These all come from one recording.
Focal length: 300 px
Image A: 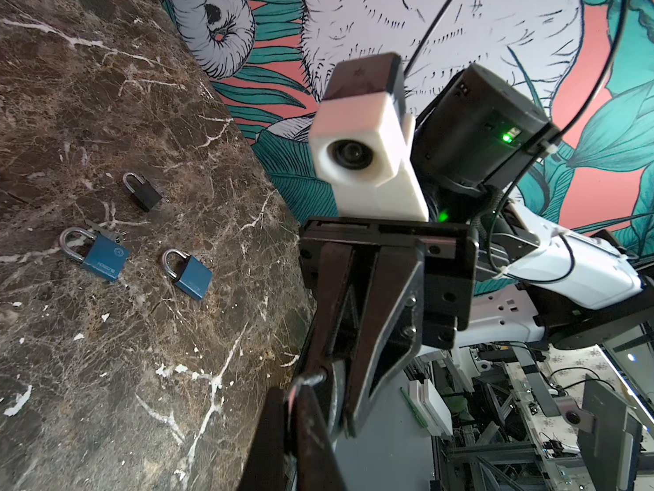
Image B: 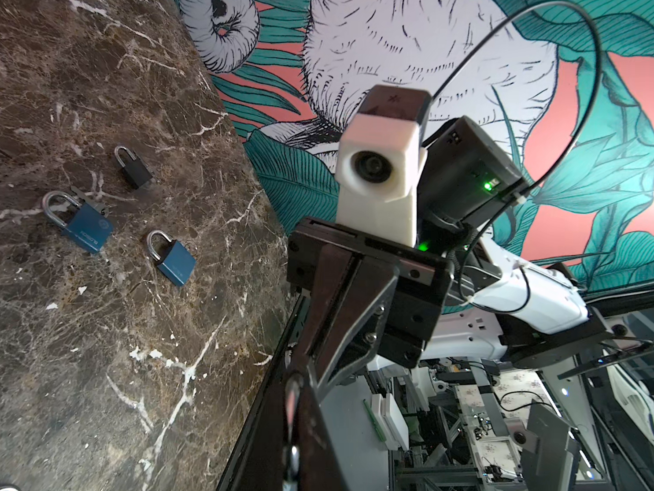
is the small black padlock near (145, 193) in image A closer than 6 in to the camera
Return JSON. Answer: {"answer": false}
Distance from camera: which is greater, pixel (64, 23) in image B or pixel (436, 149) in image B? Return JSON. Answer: {"answer": "pixel (64, 23) in image B"}
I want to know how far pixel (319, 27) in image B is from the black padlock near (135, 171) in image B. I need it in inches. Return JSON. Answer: {"answer_in": 19.3}
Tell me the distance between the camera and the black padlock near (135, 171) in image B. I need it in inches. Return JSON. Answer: {"answer_in": 13.3}
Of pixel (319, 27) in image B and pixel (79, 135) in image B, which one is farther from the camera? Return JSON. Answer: {"answer": "pixel (319, 27) in image B"}
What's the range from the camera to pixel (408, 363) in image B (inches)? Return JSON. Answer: {"answer_in": 7.9}
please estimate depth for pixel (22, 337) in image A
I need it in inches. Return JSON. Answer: {"answer_in": 8.5}
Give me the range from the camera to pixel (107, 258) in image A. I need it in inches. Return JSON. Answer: {"answer_in": 11.1}
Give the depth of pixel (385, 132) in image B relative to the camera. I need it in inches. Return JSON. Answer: {"answer_in": 5.2}
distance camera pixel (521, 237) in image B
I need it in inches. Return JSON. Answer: {"answer_in": 28.1}
